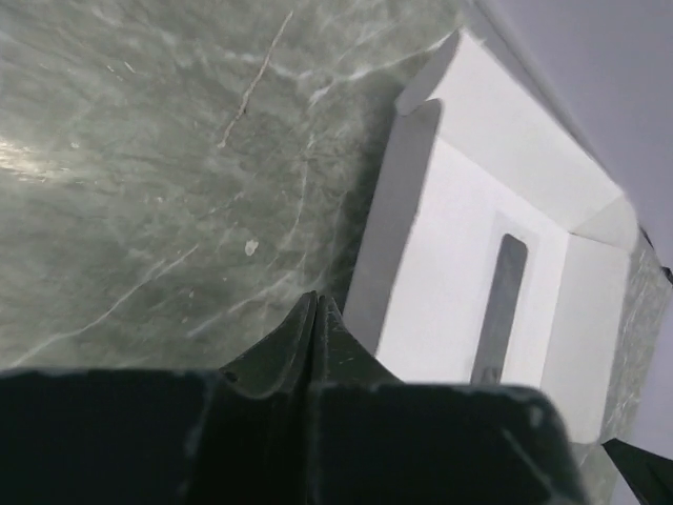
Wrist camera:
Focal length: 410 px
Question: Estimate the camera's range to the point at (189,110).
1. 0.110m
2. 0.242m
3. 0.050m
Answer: 2

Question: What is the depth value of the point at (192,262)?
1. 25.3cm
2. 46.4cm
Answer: 1

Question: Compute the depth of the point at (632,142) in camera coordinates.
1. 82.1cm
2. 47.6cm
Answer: 2

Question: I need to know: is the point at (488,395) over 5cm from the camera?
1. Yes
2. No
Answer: 2

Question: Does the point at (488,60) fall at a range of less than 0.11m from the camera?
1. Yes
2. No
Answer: 2

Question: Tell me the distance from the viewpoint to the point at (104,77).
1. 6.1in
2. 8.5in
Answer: 2

